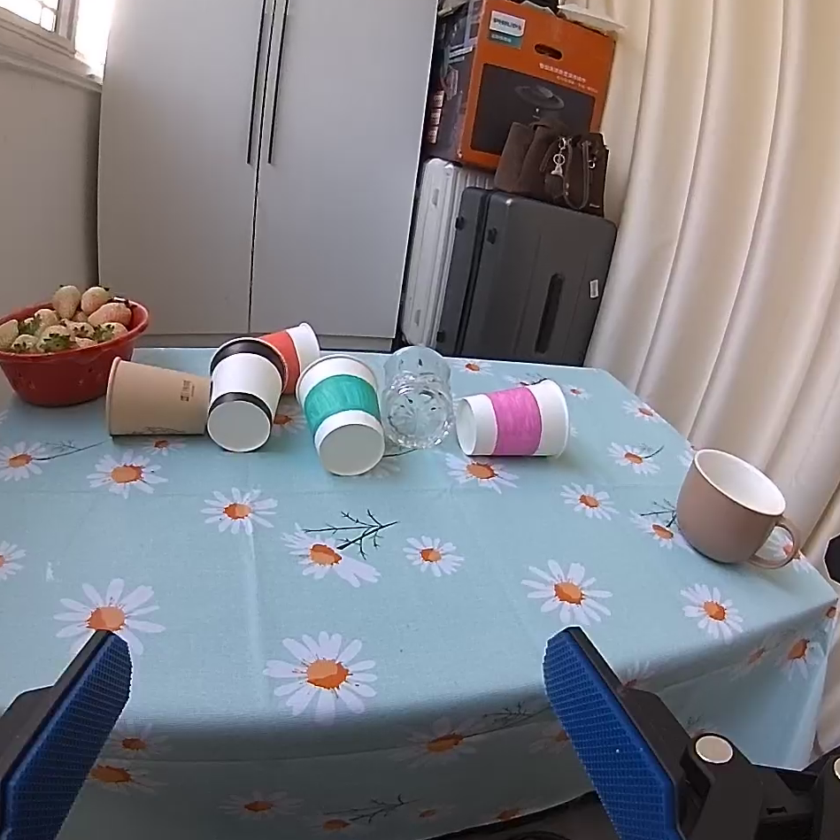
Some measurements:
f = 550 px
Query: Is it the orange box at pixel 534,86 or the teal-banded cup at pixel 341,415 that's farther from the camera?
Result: orange box
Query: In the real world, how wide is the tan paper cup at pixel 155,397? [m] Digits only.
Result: 0.060
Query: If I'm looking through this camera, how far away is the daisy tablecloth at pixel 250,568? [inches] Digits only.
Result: 13.9
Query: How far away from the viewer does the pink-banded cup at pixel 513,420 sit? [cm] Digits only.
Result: 47.2
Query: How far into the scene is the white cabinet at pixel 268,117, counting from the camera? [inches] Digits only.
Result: 54.0
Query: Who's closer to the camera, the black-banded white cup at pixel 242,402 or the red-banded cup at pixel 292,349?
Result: black-banded white cup
